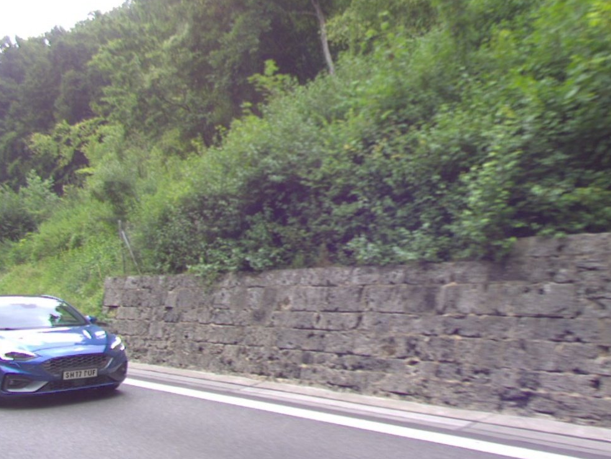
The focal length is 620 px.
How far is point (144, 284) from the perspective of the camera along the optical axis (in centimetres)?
1321

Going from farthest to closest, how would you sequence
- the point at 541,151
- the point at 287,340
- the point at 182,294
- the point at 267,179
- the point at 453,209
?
the point at 182,294
the point at 267,179
the point at 287,340
the point at 453,209
the point at 541,151

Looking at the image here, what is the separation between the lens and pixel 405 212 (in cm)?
857

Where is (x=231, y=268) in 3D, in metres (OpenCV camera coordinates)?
(-1.27, 0.67, 10.97)

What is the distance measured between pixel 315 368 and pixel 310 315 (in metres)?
0.81

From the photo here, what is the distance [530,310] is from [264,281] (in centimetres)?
482

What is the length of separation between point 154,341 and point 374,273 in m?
5.54

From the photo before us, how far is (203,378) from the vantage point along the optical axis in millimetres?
10310

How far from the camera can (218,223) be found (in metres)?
11.8

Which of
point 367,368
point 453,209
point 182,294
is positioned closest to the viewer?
point 367,368

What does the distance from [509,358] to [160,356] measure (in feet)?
24.0

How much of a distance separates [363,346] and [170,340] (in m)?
4.86

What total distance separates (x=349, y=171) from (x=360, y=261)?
1339 mm

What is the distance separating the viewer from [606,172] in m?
6.96

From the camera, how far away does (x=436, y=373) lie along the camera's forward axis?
7.34 meters

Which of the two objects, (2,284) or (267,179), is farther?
(2,284)

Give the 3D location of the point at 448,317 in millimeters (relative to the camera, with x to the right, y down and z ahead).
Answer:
(1770, 1052, 7448)

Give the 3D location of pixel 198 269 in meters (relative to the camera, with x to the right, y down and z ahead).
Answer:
(-1.97, 0.73, 11.75)

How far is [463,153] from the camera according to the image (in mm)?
8164

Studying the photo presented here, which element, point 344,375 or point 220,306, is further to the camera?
point 220,306

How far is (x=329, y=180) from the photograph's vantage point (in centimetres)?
970

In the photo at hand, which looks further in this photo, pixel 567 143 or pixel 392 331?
pixel 392 331

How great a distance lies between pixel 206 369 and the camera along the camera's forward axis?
10763 millimetres
